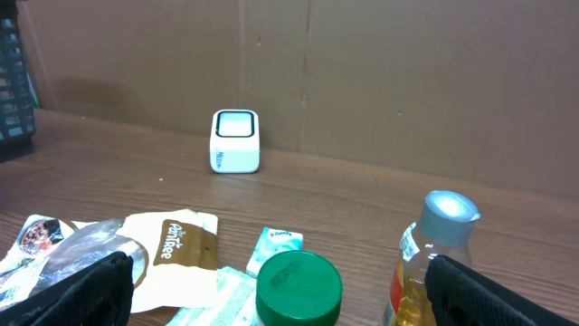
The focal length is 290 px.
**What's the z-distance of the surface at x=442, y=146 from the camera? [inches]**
21.9

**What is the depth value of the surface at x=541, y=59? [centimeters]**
46.0

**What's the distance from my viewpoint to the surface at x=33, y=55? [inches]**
32.1

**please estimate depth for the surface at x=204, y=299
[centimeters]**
26.6

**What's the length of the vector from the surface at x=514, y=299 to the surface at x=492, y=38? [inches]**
21.4

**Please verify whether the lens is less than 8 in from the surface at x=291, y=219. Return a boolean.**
false

